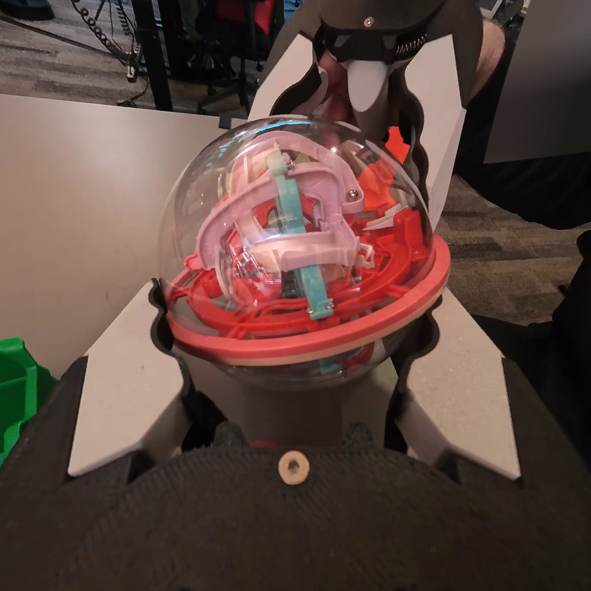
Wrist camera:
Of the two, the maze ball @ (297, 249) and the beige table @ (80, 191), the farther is the beige table.
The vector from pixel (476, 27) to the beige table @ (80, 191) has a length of 0.371 m.
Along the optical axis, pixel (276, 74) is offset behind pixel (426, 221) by 0.053 m.
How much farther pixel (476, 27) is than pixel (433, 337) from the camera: 0.042 m.
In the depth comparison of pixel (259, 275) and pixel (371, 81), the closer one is pixel (259, 275).
